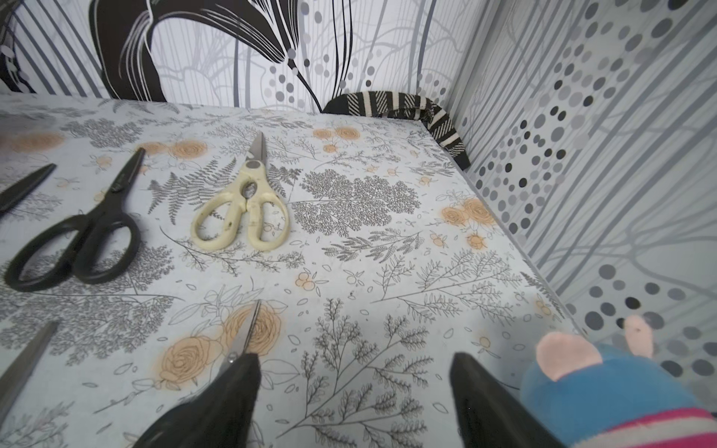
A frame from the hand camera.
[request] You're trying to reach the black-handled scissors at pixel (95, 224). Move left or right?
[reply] left
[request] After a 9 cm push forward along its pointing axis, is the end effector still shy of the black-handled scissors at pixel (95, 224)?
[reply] Yep
